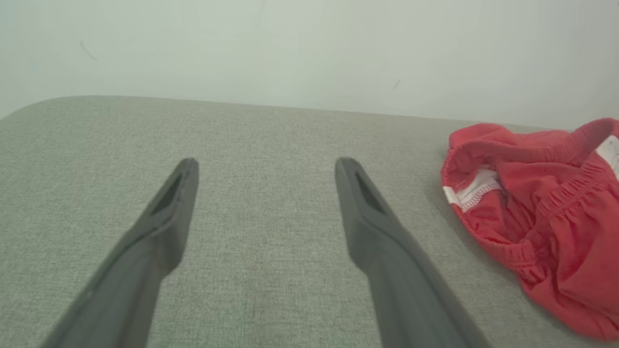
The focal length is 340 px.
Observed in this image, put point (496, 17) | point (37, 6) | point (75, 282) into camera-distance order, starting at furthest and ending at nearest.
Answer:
point (496, 17)
point (37, 6)
point (75, 282)

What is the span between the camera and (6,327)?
0.174 metres

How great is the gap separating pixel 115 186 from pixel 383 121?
1.139 ft

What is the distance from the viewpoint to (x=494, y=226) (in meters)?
0.296

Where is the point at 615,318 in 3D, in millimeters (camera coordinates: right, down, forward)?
(188, 89, 228)

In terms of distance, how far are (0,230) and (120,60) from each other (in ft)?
1.522

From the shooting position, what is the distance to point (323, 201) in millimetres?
301

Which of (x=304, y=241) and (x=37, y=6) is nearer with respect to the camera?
(x=304, y=241)

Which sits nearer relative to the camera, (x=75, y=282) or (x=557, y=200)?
(x=75, y=282)

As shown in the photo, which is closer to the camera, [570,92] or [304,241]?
[304,241]

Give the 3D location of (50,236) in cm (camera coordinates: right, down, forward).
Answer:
(-18.9, 4.7, 22.7)

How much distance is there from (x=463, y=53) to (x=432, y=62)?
5.9cm

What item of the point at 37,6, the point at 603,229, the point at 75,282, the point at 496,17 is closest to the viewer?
the point at 75,282

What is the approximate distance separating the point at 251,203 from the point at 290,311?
9.8cm

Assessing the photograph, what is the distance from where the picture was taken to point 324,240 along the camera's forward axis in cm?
26.4

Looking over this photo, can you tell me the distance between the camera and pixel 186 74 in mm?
621

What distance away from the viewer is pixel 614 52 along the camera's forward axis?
70.9cm

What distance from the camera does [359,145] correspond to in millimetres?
397

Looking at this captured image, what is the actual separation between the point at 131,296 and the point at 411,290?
55 millimetres

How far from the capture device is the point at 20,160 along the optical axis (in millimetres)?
299

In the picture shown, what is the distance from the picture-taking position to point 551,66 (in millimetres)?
707

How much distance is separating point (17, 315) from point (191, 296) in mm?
104

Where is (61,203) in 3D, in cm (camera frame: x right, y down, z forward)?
(-20.3, 2.5, 25.6)
